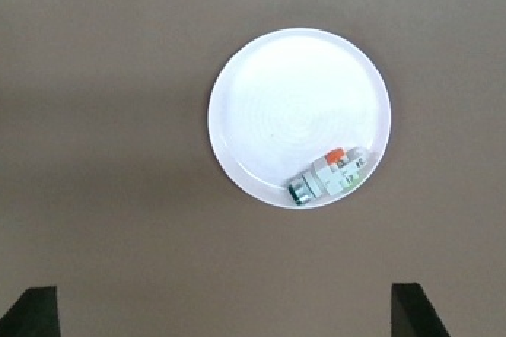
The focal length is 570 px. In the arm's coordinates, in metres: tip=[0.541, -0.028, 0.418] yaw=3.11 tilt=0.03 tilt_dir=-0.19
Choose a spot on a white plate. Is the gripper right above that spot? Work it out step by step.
White plate: pixel (299, 94)
Where the gripper would land: (261, 102)
Gap right in the picture ≈ 0.039 m
Gap up in the picture ≈ 0.008 m
Picture right, in the arm's axes = (cos(yaw), sin(yaw)) = (cos(3.11), sin(3.11)) = (-1.000, 0.032)
Picture up, in the arm's axes = (-sin(yaw), cos(yaw)) = (-0.032, -1.000)
Move = gap right * picture right + gap up * picture up = 0.039 * (-1.000, 0.032) + 0.008 * (-0.032, -1.000) = (-0.039, -0.007) m
New position = tip + move = (0.541, -0.028) + (-0.039, -0.007) = (0.502, -0.035) m
Length of the move = sqrt((-0.039)^2 + (-0.007)^2) = 0.040 m
Lined up (within 0.02 m)? 0.040 >= 0.02, so no
